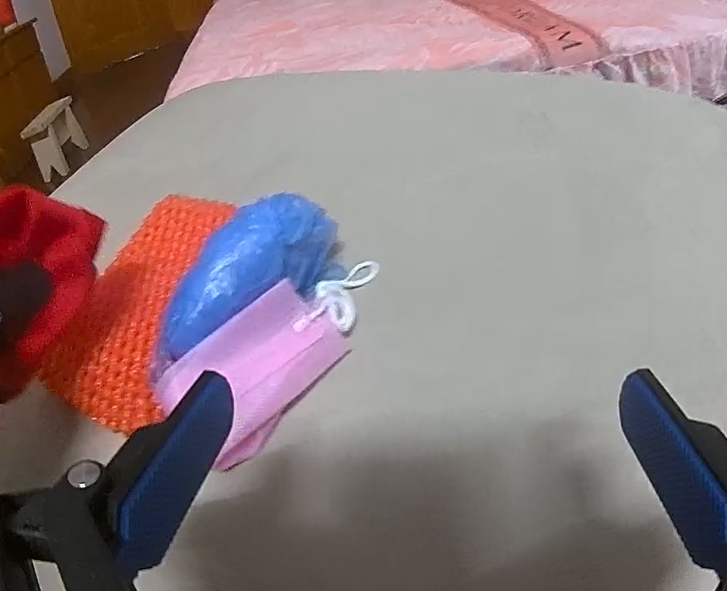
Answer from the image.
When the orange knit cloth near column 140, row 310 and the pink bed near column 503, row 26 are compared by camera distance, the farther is the pink bed.
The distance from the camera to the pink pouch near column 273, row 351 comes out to 185 millimetres.
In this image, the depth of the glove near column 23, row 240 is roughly 161 millimetres.
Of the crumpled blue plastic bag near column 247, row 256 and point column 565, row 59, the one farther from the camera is point column 565, row 59.
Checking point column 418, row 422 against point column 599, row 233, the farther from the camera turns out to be point column 599, row 233.
